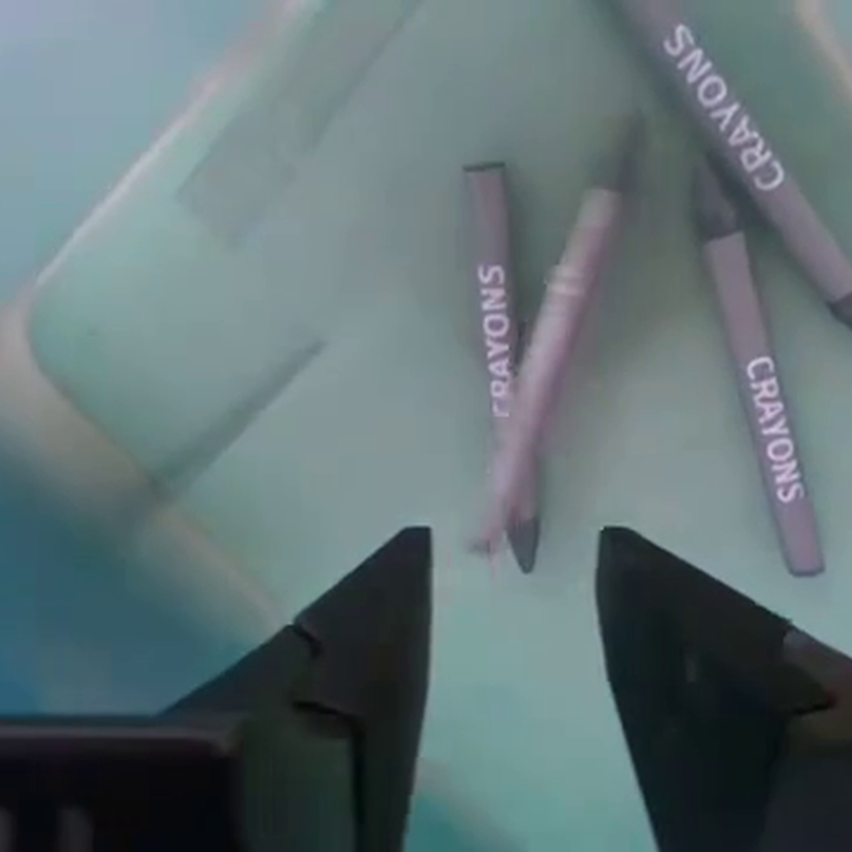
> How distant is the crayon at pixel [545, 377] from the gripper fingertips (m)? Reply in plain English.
The crayon at pixel [545, 377] is 0.064 metres away.
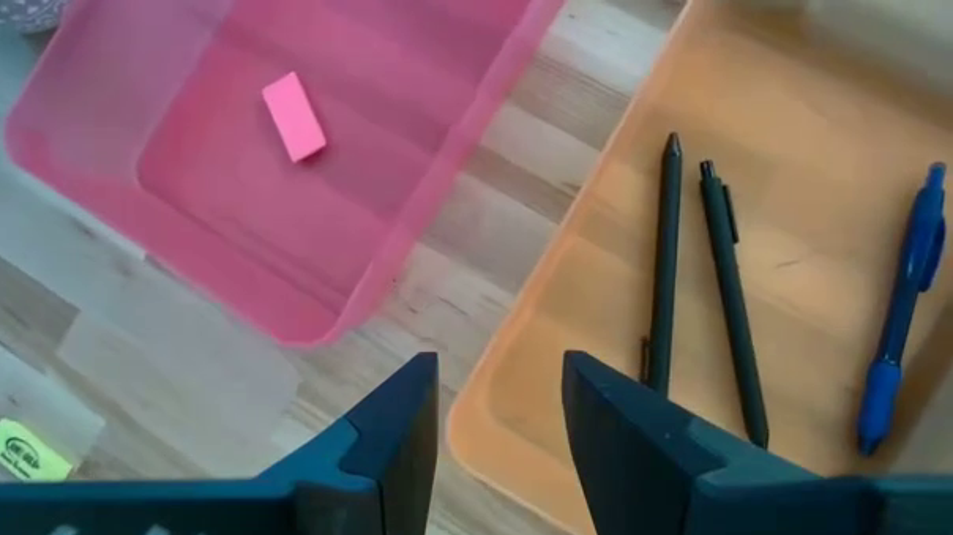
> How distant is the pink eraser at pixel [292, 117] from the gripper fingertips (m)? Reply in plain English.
The pink eraser at pixel [292, 117] is 0.230 metres away.
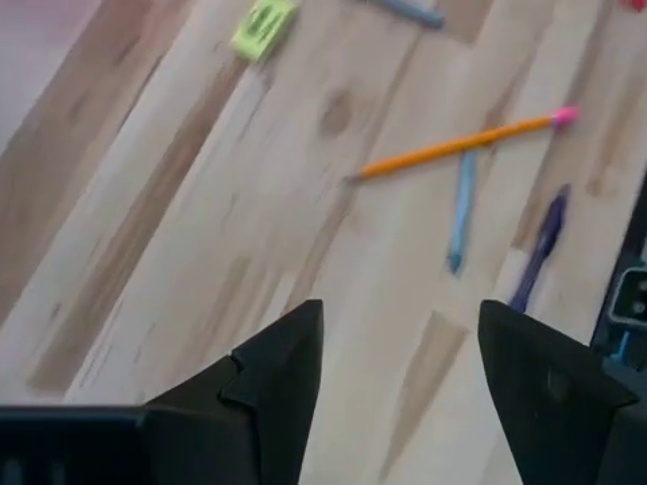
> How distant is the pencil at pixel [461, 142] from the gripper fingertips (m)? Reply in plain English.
The pencil at pixel [461, 142] is 0.228 metres away.
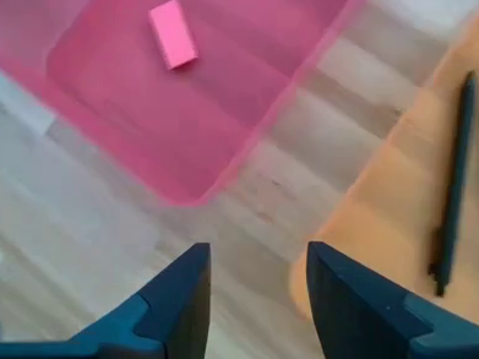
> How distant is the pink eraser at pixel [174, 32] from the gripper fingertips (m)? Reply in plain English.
The pink eraser at pixel [174, 32] is 0.223 metres away.
